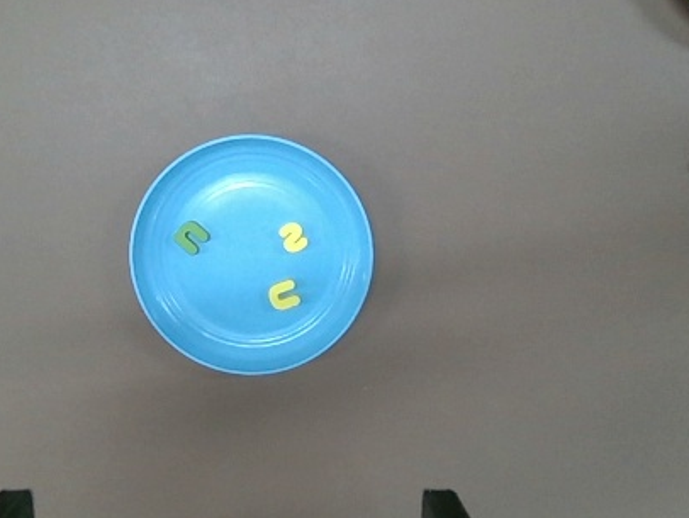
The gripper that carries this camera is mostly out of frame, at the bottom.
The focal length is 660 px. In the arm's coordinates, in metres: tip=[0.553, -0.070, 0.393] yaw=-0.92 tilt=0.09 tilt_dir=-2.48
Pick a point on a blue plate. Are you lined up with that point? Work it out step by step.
Blue plate: at (250, 235)
Where the gripper would land: (258, 246)
Gap right in the image ≈ -0.007 m
Gap up in the image ≈ 0.009 m
Image right, in the arm's axes = (cos(yaw), sin(yaw)) = (cos(-0.92), sin(-0.92)) = (0.606, -0.796)
Image up, in the arm's axes = (-sin(yaw), cos(yaw)) = (0.796, 0.606)
Move = gap right × image right + gap up × image up = -0.007 × (0.606, -0.796) + 0.009 × (0.796, 0.606) = (0.003, 0.011) m
Goal = tip + move = (0.553, -0.070) + (0.003, 0.011) = (0.556, -0.059) m
Distance to move = √(0.003² + 0.011²) = 0.011 m
Lined up (within 0.02 m)? 0.011 < 0.02, so yes
